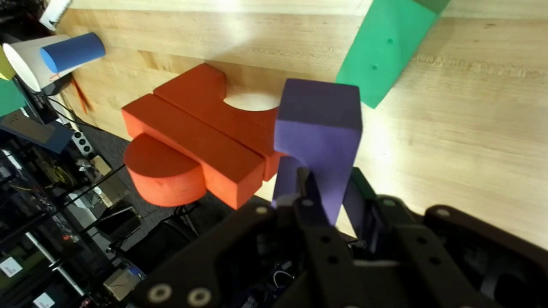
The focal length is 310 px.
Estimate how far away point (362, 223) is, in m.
0.140
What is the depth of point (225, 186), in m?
0.253
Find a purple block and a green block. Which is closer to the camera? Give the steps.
Purple block: pixel (319, 128), depth ≈ 14.5 cm
Green block: pixel (390, 47), depth ≈ 19.6 cm
Compare the depths: 14.5 < 19.6
Closer: purple block
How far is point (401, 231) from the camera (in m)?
0.101
